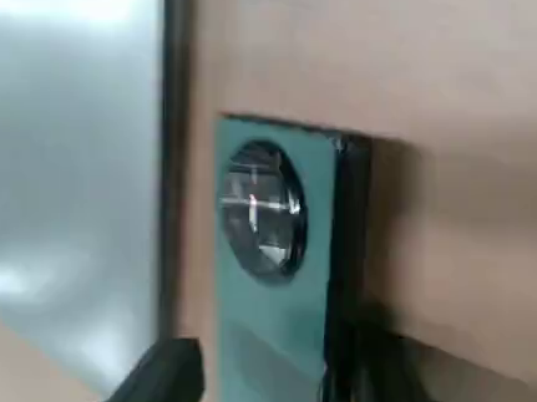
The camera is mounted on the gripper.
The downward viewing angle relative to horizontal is 51 degrees.
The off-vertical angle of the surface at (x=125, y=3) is 90 degrees.
